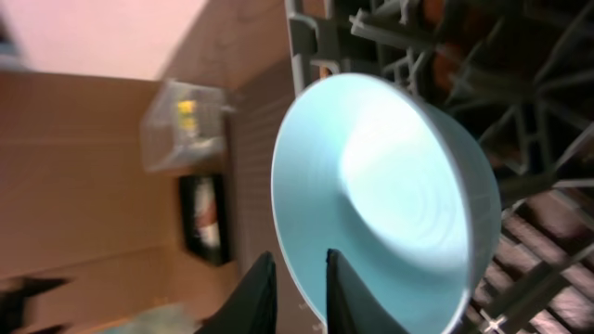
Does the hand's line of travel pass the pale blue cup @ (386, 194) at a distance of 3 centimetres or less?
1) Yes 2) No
2)
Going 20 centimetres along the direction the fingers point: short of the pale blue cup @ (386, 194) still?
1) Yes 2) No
2)
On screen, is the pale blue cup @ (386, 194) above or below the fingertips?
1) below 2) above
2)
